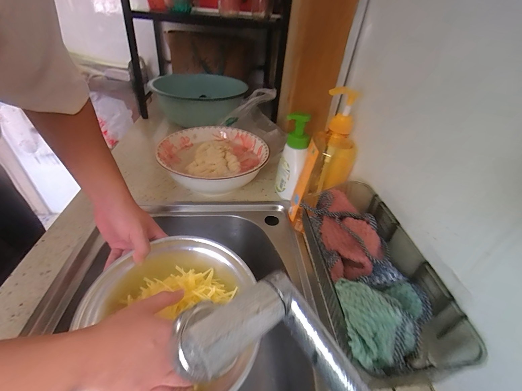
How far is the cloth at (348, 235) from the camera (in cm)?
32.8
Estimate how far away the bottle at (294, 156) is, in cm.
53.4
